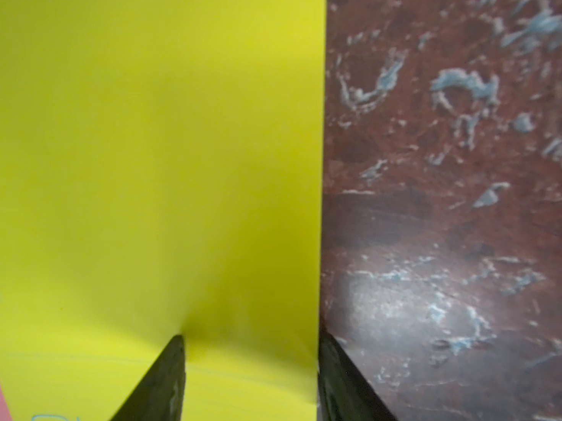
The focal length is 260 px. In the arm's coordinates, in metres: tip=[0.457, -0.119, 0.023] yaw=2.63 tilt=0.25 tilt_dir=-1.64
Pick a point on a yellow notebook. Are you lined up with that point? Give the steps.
Yellow notebook: at (104, 109)
Going straight down, the gripper lands at: (250, 344)
Gap right in the image ≈ -0.046 m
Gap up in the image ≈ 0.078 m
Image right, in the arm's axes = (cos(yaw), sin(yaw)) = (cos(2.63), sin(2.63)) = (-0.872, 0.490)
Image up, in the arm's axes = (-sin(yaw), cos(yaw)) = (-0.490, -0.872)
Move = gap right · image right + gap up · image up = -0.046 · (-0.872, 0.490) + 0.078 · (-0.490, -0.872) = (0.002, -0.091) m
Target = tip + move = (0.457, -0.119) + (0.002, -0.091) = (0.459, -0.210) m
Length of the move = √(0.002² + (-0.091)²) = 0.091 m
Lined up (within 0.02 m)? 0.091 ≥ 0.02, so no
